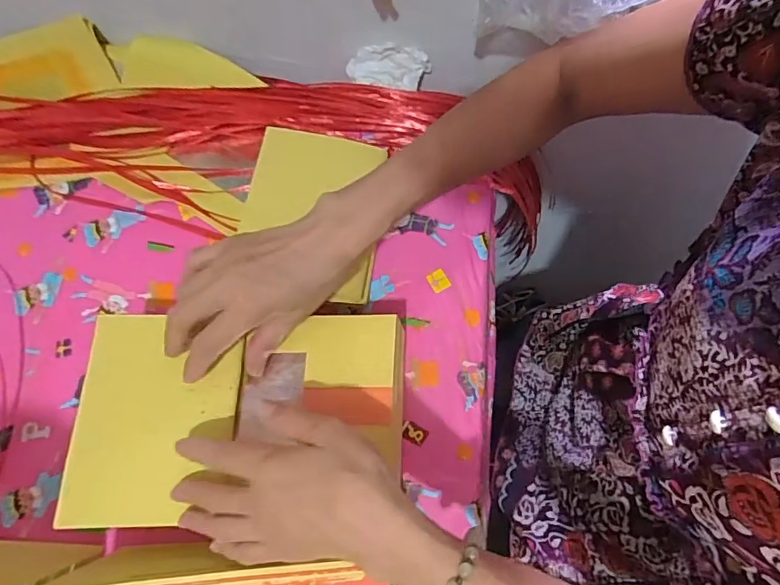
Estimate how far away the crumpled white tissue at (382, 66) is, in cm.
51.6
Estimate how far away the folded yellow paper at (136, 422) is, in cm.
37.4
